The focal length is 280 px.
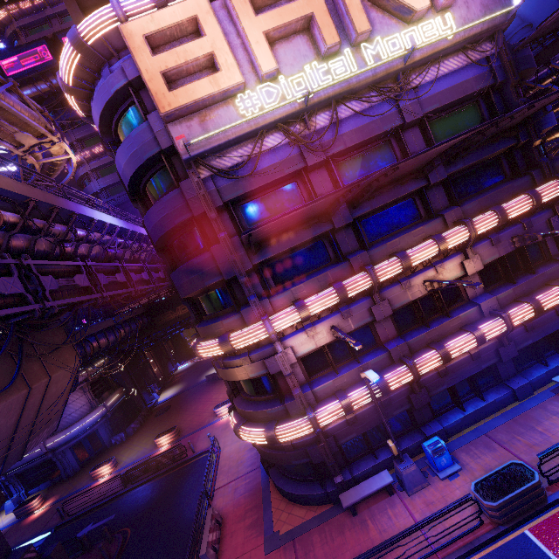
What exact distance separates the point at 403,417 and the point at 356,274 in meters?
7.98

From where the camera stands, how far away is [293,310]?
11836 millimetres

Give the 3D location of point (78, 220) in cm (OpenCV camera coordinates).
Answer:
(-1190, -348, 1652)

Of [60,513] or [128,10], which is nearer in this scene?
[128,10]

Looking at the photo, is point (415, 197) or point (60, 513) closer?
point (415, 197)

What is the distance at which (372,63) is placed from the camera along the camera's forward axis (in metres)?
11.5

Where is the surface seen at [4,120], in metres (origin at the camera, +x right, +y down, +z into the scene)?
(-14.75, -8.51, 15.01)

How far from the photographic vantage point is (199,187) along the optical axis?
11.8 meters

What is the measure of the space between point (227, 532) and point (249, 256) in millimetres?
14087

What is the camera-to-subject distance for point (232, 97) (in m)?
11.0

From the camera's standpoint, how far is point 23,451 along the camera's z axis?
15547mm

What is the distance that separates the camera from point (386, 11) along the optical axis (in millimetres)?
11484

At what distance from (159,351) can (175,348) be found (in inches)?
354

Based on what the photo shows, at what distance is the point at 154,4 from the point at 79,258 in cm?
1350

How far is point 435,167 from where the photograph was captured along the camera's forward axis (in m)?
12.0

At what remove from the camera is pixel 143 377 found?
42688 mm

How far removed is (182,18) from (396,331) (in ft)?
50.9

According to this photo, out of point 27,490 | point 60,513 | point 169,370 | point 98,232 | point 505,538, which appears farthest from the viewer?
point 169,370

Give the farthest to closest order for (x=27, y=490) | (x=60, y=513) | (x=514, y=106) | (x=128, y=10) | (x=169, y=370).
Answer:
(x=169, y=370)
(x=27, y=490)
(x=60, y=513)
(x=514, y=106)
(x=128, y=10)

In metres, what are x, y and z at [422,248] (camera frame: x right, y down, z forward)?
(6.29, -1.37, 12.31)

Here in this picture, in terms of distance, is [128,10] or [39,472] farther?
[39,472]

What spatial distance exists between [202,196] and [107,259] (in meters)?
14.3

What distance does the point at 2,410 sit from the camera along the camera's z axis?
41.7ft
